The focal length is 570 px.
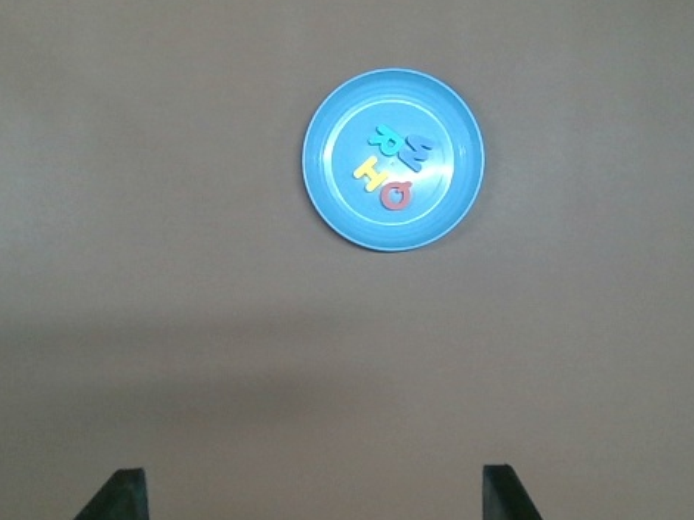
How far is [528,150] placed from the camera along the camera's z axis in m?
0.64

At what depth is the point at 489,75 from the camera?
2.078 feet

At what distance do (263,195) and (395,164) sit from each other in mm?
153

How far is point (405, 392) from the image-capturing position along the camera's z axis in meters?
0.65

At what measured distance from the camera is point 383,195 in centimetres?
63.7

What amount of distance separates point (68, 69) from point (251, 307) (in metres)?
0.34

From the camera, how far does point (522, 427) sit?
650 millimetres

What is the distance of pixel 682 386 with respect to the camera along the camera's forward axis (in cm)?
64.2

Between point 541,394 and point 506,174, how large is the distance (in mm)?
254

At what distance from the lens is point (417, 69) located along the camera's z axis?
2.088ft

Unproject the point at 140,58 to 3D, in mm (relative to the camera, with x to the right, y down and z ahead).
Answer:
(-233, -228, 646)

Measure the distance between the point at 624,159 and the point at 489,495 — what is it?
1.932 feet

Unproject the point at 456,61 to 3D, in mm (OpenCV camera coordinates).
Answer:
(121, -222, 634)

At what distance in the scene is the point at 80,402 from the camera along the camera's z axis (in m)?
0.67

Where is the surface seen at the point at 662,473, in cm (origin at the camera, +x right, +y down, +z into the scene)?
(36.5, 24.7, 64.7)

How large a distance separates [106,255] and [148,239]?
52mm

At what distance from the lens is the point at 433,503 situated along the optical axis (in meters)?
0.66

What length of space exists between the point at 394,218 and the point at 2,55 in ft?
1.58
